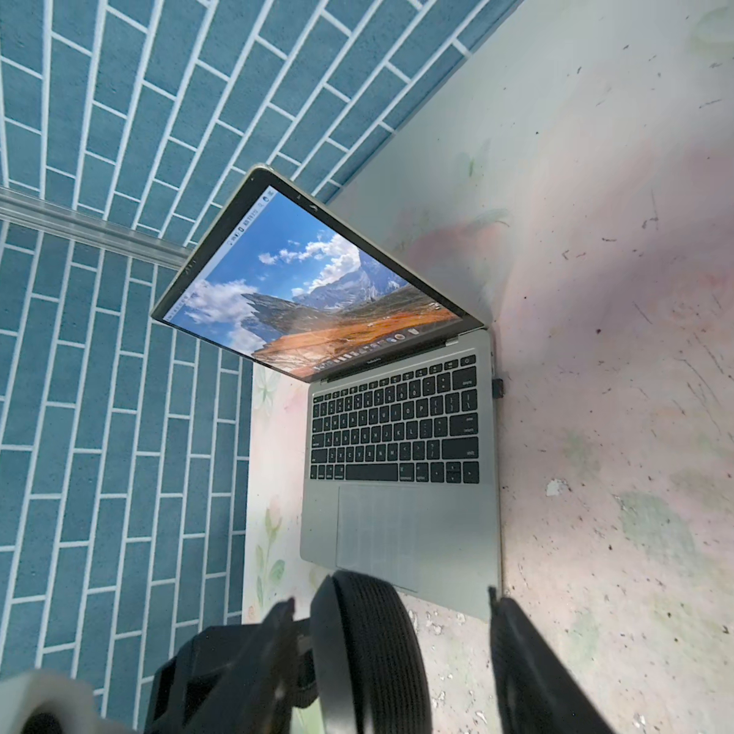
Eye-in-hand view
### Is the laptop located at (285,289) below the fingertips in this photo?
no

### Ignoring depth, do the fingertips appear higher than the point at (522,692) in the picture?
yes

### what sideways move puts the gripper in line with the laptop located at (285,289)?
0.083m left

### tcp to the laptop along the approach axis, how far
0.273m

